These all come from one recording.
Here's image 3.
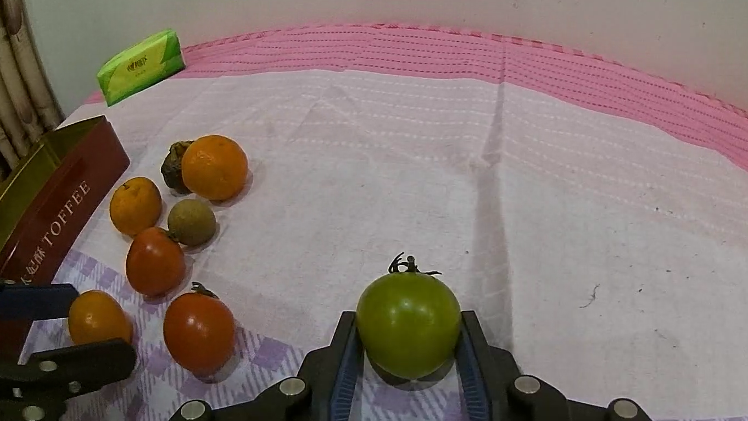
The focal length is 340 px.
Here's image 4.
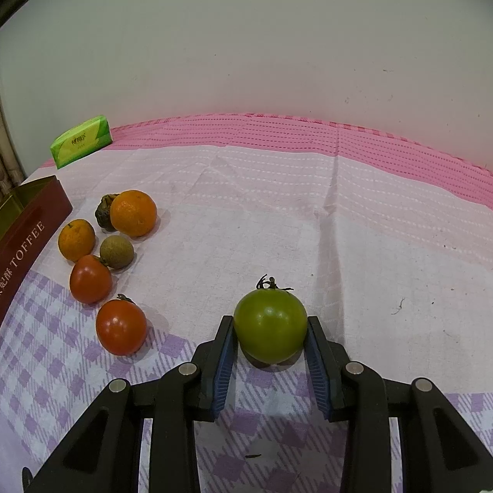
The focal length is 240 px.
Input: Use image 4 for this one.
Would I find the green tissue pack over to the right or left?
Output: left
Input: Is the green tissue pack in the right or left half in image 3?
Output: left
